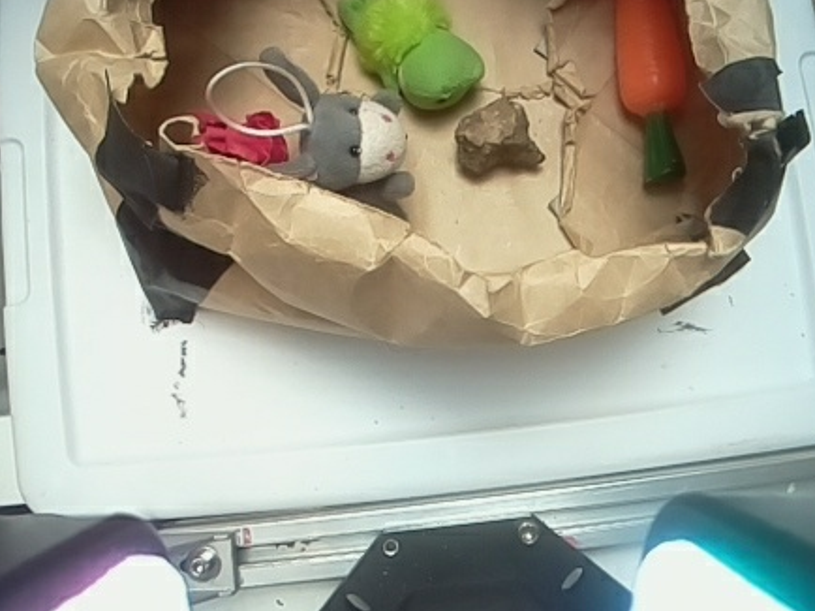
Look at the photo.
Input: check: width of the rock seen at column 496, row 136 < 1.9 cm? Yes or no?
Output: no
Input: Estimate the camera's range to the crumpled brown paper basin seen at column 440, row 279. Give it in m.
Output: 0.174
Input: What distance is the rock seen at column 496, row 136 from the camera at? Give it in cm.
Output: 27.5
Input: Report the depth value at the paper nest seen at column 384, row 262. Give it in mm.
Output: 177
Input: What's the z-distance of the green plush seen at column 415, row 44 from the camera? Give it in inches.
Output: 11.1
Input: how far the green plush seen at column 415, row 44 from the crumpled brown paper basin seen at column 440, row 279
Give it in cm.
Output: 15.9
